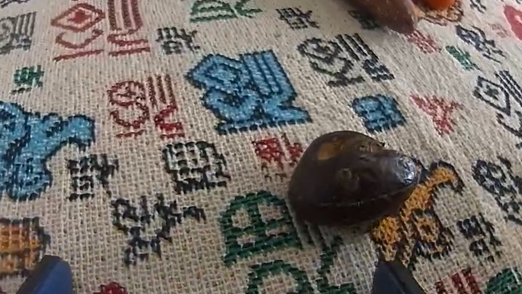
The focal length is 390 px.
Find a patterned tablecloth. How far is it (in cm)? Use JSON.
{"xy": [161, 88], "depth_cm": 16.9}
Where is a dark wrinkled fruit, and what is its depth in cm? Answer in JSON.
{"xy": [353, 187], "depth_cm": 11.3}
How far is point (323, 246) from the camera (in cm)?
12.4
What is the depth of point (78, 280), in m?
0.11
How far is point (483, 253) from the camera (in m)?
0.12
